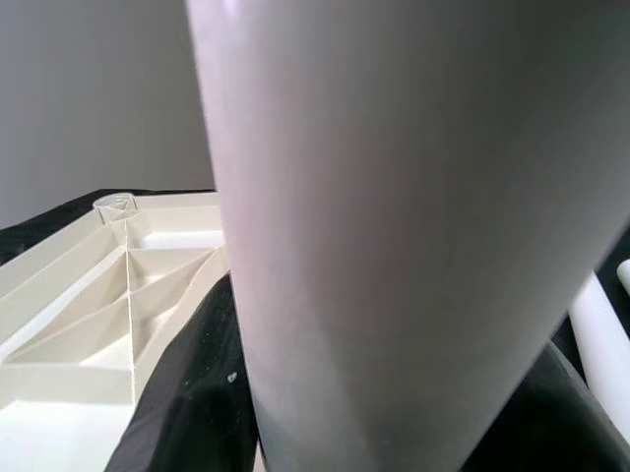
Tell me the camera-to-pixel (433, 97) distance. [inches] 1.5
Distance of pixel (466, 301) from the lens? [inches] 2.0
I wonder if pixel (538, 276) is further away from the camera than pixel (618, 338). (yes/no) No
